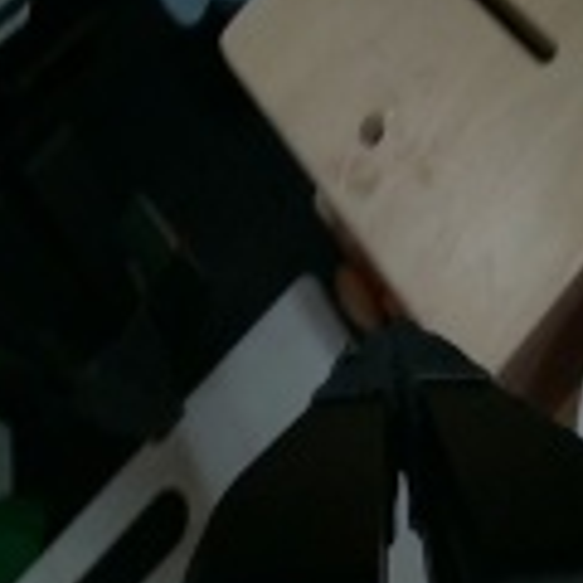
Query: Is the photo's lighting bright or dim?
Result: Dim
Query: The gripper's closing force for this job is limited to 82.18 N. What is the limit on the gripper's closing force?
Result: The gripper's closing force is limited to 82.18 N.
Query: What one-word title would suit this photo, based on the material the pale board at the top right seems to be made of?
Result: Wood
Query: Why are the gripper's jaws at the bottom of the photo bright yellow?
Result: They aren't yellow; the gripper's jaws are black.
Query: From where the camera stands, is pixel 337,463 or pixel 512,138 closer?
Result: pixel 337,463
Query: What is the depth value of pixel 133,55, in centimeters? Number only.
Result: 44.9
